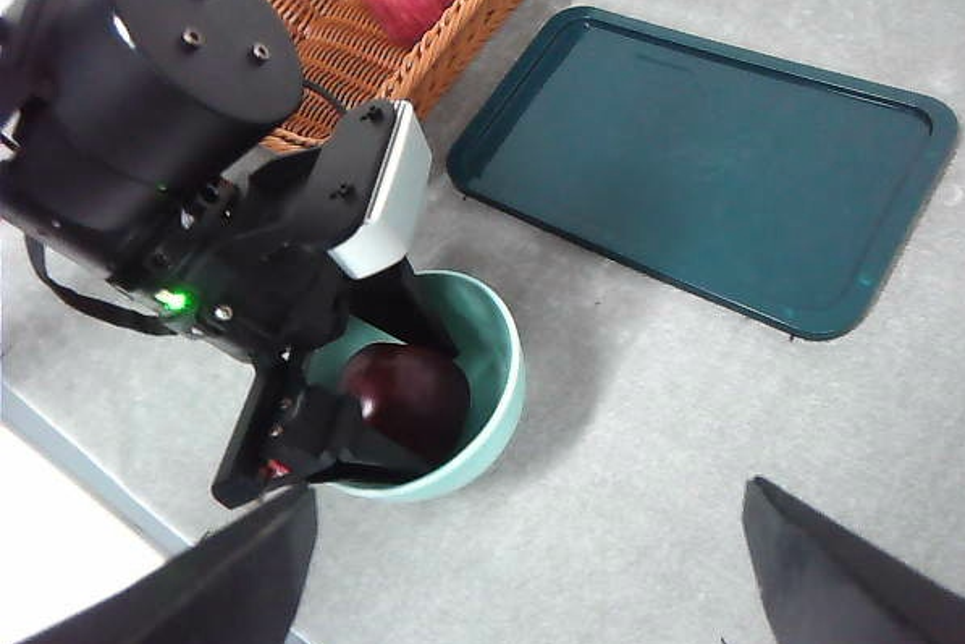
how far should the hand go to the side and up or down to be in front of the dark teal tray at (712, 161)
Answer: Right 10.7 centimeters; up 0.8 centimeters.
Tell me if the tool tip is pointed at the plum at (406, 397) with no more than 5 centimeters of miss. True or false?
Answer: False.
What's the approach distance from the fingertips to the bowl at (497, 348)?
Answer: 23.6 centimeters.
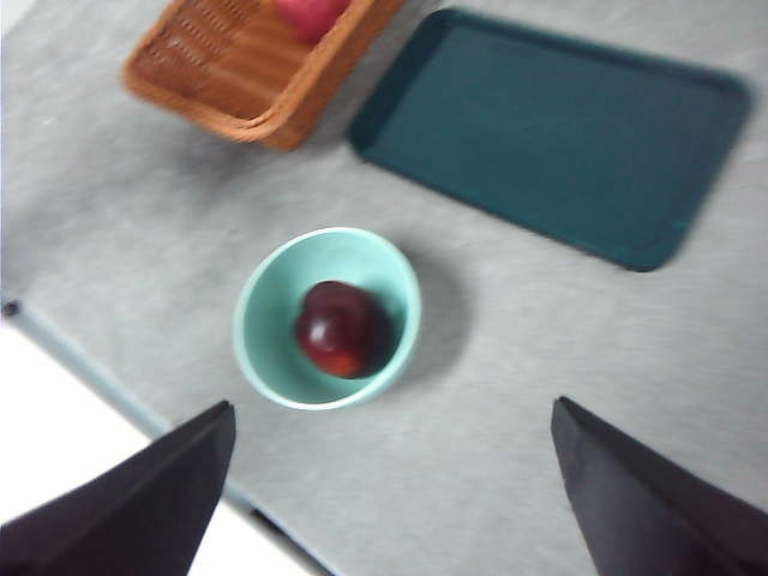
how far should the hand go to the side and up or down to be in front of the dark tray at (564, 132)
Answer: Right 12.5 centimeters; up 3.3 centimeters.
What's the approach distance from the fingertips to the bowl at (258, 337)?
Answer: 21.3 centimeters.
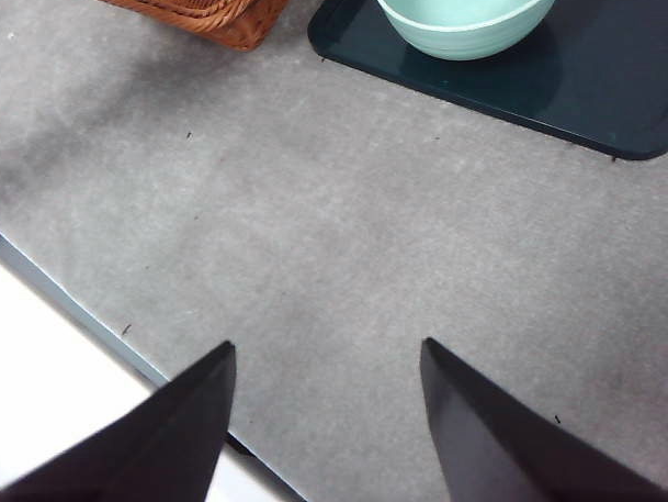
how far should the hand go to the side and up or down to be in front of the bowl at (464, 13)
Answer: Right 9.8 centimeters; up 9.2 centimeters.
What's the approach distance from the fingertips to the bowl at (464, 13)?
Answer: 28.2 centimeters.
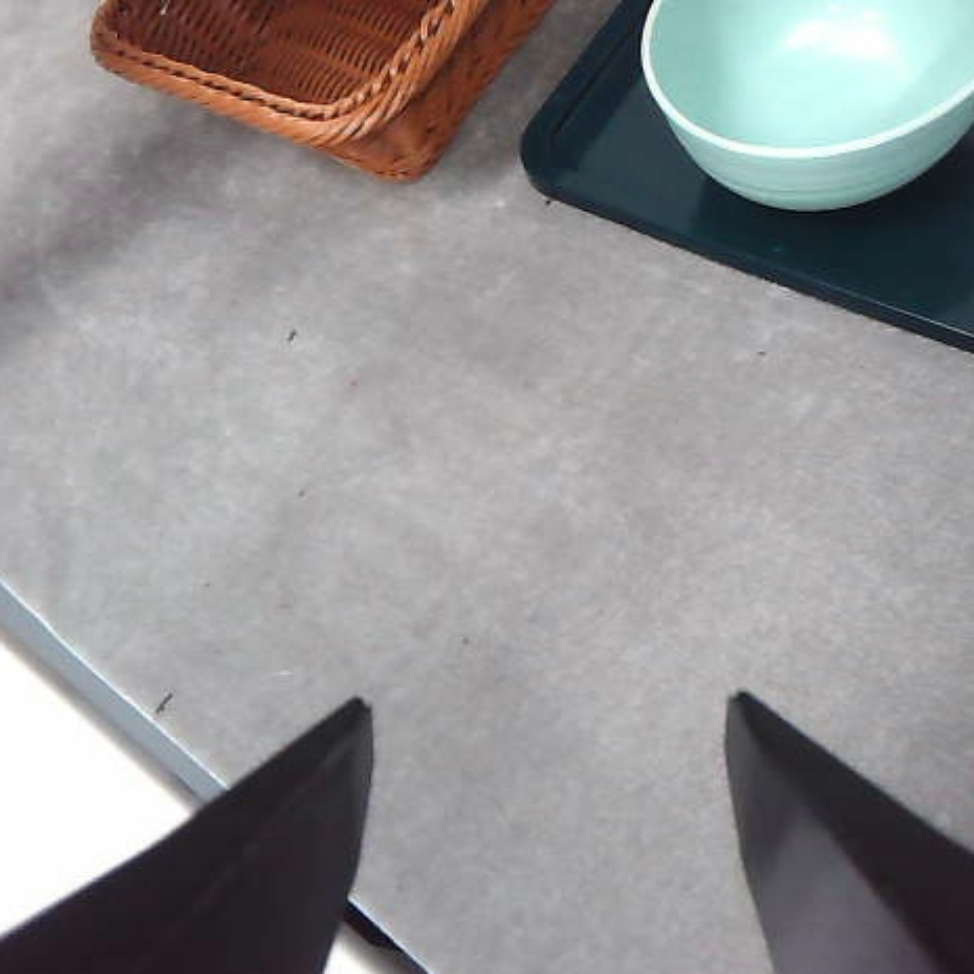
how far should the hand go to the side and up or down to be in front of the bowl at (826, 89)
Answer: Right 10.8 centimeters; up 8.7 centimeters.
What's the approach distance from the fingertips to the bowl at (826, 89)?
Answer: 29.2 centimeters.
